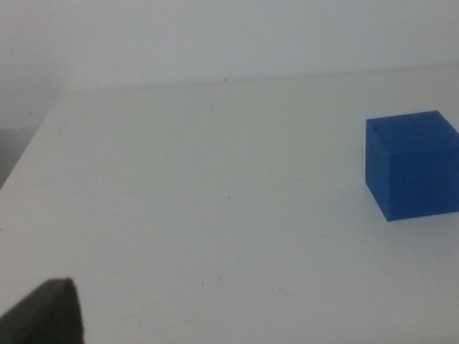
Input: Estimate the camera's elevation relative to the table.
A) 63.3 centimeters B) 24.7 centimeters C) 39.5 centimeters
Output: B)
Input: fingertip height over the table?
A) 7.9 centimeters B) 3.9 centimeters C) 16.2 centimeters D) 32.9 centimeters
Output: C)
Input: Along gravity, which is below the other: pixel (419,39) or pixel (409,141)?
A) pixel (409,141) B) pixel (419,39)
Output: B)
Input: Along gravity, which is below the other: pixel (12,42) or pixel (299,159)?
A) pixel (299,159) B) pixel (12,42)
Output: A)
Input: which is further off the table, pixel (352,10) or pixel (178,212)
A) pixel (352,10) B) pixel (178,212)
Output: A)
